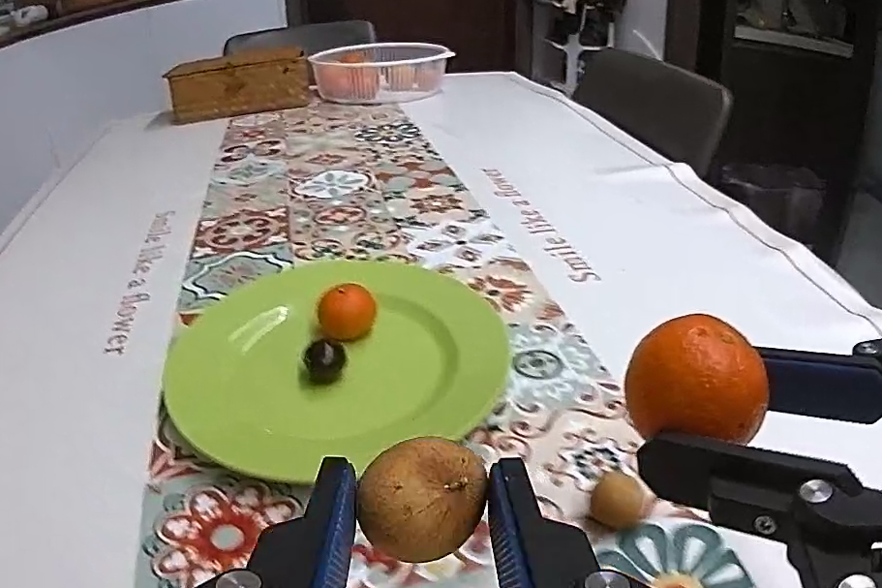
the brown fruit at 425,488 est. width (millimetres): 25
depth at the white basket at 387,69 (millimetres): 960
